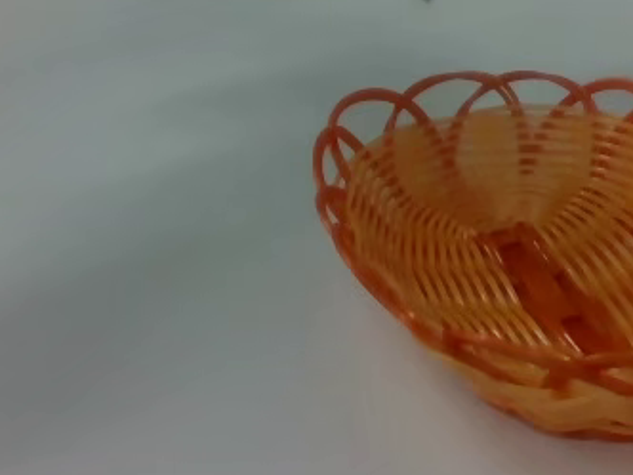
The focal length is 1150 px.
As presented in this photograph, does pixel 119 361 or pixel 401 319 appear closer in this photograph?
pixel 401 319

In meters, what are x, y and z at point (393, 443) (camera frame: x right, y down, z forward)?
(0.019, 0.052, 0.292)

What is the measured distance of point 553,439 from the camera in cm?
28.4

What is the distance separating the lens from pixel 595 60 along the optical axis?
1.607ft

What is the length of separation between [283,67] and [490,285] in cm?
23.9

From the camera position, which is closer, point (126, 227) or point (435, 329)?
point (435, 329)

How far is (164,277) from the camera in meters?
0.383

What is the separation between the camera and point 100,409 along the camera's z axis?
325mm

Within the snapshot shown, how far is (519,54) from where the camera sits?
1.673 feet

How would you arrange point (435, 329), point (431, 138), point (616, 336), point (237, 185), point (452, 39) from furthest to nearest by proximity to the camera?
point (452, 39) → point (237, 185) → point (431, 138) → point (616, 336) → point (435, 329)

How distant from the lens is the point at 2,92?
0.566m

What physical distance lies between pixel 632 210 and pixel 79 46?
35.9 centimetres

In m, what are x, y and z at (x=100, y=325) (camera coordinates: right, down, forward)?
(-0.067, 0.027, 0.364)

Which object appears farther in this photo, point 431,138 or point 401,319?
point 431,138

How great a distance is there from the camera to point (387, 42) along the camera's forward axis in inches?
21.57

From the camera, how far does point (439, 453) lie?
28.6 centimetres

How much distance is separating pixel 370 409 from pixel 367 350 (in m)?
0.027

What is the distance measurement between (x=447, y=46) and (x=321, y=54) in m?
0.061

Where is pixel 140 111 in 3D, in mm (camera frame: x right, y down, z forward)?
(-79, -56, 518)

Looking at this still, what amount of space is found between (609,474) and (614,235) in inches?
3.63

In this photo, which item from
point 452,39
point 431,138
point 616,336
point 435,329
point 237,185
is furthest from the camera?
point 452,39

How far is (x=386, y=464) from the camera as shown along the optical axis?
285 millimetres

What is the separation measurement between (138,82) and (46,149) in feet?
0.243
